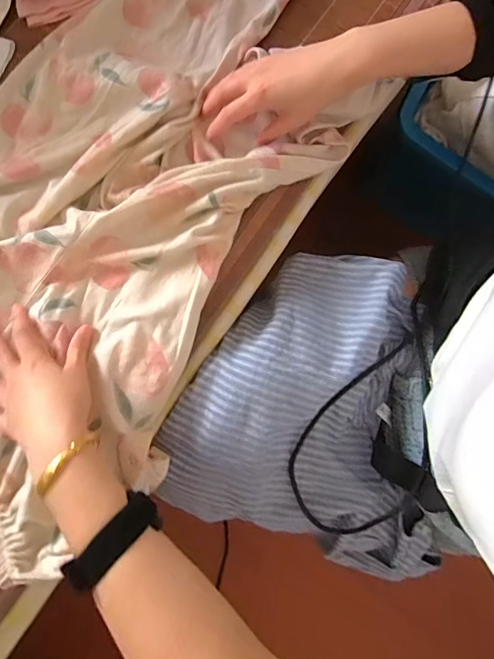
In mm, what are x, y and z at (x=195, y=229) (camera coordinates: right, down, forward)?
(-54, -108, 394)

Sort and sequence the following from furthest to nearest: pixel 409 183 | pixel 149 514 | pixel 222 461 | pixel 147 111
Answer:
pixel 409 183, pixel 222 461, pixel 147 111, pixel 149 514

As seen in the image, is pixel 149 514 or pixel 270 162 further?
pixel 270 162

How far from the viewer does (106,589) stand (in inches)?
11.99

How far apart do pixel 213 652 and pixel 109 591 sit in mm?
73

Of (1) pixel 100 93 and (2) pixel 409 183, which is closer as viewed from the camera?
(1) pixel 100 93

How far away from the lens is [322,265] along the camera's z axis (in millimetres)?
480

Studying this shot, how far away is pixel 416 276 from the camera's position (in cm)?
53.2

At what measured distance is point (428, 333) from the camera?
48.7 cm

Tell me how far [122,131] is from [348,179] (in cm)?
69.6

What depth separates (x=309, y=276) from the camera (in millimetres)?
478

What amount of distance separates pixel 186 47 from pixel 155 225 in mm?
223

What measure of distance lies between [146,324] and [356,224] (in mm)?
735

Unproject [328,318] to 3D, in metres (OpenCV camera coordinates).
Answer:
(0.085, -0.023, 0.462)

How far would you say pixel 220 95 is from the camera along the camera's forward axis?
38.0 cm

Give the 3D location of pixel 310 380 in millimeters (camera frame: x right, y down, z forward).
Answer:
(60, 38, 436)

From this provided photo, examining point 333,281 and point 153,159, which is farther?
point 333,281

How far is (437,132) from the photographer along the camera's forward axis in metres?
0.576

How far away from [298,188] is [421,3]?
28.9cm

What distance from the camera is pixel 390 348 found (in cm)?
48.9

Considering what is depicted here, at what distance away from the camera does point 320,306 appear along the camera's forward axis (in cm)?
46.5

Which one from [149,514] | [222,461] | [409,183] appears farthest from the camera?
[409,183]

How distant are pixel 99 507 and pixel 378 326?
30.3 centimetres
